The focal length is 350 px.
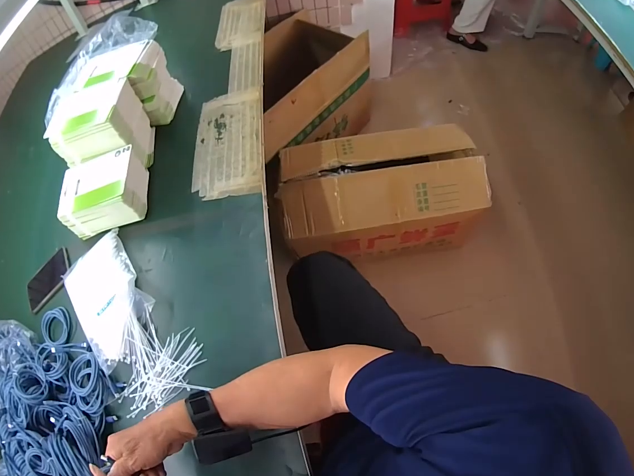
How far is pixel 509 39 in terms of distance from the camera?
1.614 meters

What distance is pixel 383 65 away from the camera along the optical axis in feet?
4.900

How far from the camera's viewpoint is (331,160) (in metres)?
1.005

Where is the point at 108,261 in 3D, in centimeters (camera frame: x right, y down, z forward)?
(-37.8, 4.8, 53.6)

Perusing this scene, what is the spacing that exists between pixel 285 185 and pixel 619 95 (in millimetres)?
2155

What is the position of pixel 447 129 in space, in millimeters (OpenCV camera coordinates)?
(414, -348, 1008)

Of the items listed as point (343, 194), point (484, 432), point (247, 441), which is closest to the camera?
point (484, 432)

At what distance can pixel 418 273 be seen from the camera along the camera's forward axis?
1235mm

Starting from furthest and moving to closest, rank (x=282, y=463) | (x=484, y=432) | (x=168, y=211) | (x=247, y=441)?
(x=168, y=211), (x=282, y=463), (x=247, y=441), (x=484, y=432)

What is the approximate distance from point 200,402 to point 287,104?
874mm

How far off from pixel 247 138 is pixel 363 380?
1.480 ft

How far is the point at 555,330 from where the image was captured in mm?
1046

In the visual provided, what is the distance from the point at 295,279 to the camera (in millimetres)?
708

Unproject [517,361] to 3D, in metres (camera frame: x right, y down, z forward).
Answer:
(0.711, 0.475, 1.050)

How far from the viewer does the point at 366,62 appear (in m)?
1.164

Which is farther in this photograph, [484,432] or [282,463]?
[282,463]

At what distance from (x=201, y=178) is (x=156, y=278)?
189 mm

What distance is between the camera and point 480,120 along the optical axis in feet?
4.704

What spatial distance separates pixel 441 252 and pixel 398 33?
132.7cm

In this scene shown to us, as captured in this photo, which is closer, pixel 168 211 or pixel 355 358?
pixel 355 358

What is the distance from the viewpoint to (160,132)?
0.641 metres

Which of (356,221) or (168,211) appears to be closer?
(168,211)

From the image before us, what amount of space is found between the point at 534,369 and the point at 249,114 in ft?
4.084
